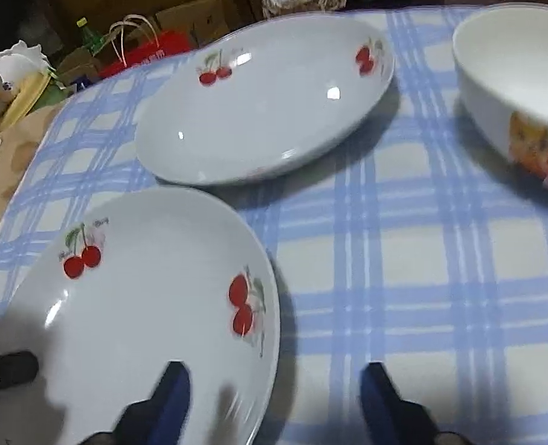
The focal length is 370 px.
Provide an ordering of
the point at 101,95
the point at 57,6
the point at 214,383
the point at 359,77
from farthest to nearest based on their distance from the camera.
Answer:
the point at 57,6
the point at 101,95
the point at 359,77
the point at 214,383

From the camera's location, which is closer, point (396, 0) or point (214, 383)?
point (214, 383)

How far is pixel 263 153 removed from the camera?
8.98 inches

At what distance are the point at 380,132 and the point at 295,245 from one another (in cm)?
8.6

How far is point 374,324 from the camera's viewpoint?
0.144 m

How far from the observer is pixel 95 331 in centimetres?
18.7

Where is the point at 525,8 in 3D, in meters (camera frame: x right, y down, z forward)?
(0.152, -0.139, 0.163)

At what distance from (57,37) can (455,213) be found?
1649 mm

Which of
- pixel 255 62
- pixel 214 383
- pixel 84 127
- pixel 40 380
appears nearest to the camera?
pixel 214 383

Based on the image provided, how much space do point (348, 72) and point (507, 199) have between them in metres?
0.146

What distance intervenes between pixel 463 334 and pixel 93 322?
190 millimetres

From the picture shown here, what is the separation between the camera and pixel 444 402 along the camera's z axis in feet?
0.387

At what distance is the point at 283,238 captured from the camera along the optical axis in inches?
7.24

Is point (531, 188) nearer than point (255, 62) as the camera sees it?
Yes

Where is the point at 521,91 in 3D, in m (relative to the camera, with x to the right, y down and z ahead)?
(0.142, -0.082, 0.173)

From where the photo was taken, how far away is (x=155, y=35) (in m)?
0.789

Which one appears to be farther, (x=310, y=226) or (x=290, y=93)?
(x=290, y=93)

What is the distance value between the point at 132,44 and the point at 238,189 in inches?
34.46

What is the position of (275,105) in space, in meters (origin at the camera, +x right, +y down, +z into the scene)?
(0.001, -0.083, 0.256)

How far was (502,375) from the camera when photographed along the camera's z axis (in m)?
0.116

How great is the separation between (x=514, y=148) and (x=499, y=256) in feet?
0.159

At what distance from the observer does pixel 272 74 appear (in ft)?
0.923

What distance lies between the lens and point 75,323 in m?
0.195
